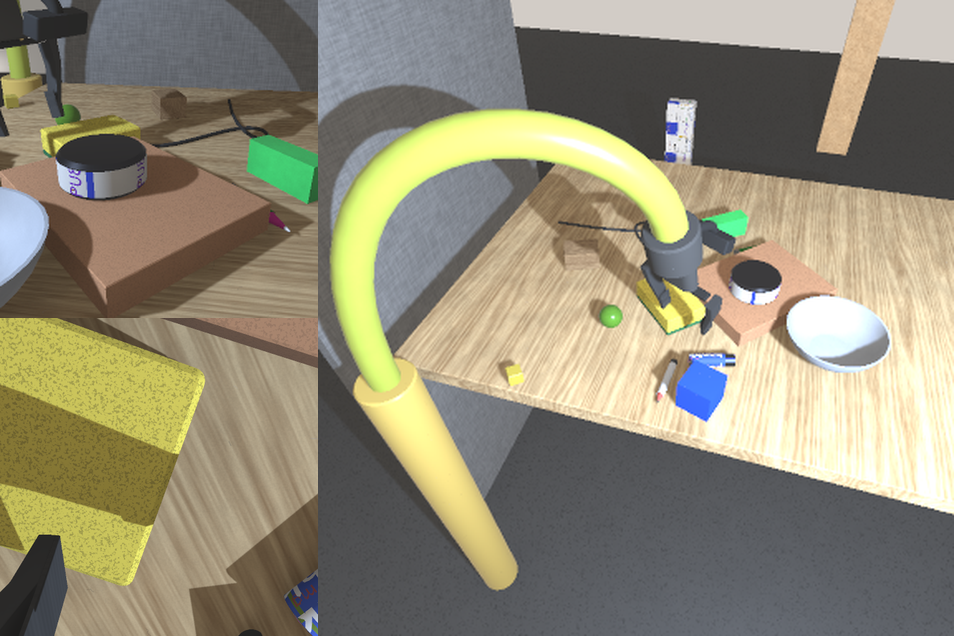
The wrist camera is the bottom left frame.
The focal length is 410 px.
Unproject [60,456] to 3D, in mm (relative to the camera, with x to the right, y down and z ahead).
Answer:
(-29, -6, 124)

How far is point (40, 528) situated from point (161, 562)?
58 mm

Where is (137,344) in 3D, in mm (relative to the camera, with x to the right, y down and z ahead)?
(-8, -48, 149)

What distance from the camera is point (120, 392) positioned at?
118mm

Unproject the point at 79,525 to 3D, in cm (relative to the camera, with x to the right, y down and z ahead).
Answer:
(-2.5, 1.5, 12.9)

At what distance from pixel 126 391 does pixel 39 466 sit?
3.5 cm

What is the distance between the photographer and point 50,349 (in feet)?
0.382

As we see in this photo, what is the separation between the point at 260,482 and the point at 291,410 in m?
0.029

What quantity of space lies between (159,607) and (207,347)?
0.106 m

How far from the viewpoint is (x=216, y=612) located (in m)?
0.174

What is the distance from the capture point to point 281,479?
0.521 ft

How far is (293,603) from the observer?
0.155 metres

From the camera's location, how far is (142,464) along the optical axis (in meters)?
0.123

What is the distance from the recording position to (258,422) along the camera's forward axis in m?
0.154

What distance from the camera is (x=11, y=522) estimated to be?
0.130 m

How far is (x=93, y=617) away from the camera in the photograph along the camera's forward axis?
17.7 centimetres

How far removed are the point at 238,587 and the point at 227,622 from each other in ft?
0.056
